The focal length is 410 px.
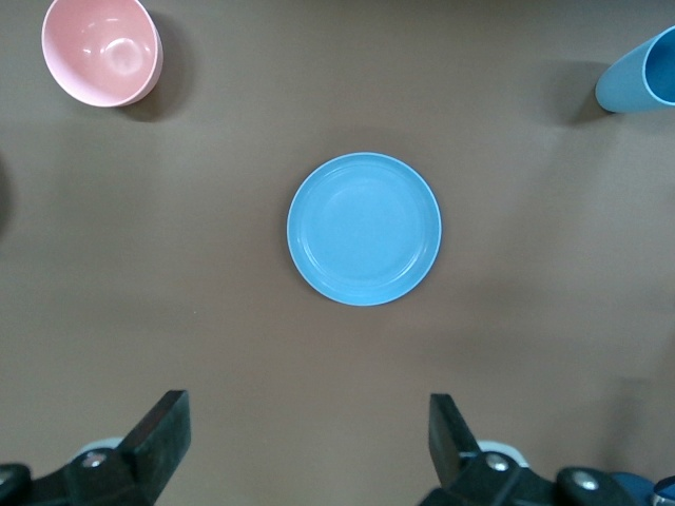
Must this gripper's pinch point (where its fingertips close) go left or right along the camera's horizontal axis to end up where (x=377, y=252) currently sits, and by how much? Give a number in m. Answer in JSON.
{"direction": "right", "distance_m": 0.060}

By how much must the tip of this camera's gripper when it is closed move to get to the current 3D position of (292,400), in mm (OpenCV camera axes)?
(-58, 151, 427)

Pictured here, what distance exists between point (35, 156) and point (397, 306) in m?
0.53

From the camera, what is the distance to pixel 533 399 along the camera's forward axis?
1.901 feet

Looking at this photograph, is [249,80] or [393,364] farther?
[393,364]

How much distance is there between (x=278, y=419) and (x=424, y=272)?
0.989ft

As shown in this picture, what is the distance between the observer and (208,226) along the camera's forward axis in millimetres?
554

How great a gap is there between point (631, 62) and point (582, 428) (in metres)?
0.48

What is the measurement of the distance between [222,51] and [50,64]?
199mm

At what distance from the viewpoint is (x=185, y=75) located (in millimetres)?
523

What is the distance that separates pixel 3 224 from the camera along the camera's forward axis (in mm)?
562

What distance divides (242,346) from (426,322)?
0.860ft

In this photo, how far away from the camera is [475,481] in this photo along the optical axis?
97 mm

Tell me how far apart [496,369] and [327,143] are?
39.0cm

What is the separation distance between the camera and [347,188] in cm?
53.5

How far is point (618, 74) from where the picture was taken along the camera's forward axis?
0.46 metres

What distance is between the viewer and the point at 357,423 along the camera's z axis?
0.59 metres

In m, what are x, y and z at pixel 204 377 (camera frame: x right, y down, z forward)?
(-0.197, 0.179, 0.589)

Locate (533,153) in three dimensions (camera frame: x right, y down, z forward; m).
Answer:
(0.250, -0.132, 0.526)

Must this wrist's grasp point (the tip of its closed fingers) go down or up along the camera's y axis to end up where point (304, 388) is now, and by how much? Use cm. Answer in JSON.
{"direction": "down", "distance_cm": 13.3}

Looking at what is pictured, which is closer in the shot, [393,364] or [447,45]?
[447,45]

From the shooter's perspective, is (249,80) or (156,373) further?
(156,373)

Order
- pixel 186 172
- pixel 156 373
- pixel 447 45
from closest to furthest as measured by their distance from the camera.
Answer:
pixel 447 45
pixel 186 172
pixel 156 373

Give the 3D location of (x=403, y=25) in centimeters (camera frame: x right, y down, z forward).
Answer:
(7.9, -28.6, 50.6)

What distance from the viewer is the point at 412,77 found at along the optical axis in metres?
0.52

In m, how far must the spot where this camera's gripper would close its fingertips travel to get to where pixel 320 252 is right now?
0.39

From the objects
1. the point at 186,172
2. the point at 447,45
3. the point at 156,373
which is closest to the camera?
the point at 447,45
